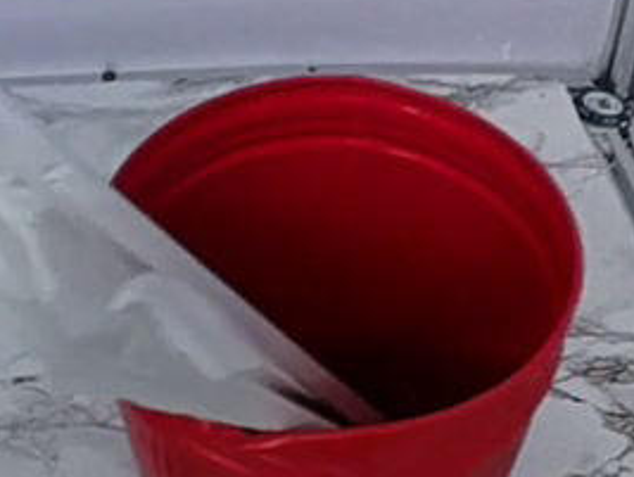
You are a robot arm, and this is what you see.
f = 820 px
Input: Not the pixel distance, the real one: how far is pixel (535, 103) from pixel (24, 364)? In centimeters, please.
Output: 32.3
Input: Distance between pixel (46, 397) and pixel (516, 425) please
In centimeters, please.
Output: 22.0
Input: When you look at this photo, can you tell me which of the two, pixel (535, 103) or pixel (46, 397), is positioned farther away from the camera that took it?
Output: pixel (535, 103)
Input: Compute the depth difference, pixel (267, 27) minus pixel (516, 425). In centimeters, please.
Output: 35.4
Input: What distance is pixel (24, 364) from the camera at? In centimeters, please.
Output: 32.6
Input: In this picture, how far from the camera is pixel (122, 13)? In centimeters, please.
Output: 49.3
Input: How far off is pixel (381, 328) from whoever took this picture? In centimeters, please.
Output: 25.5
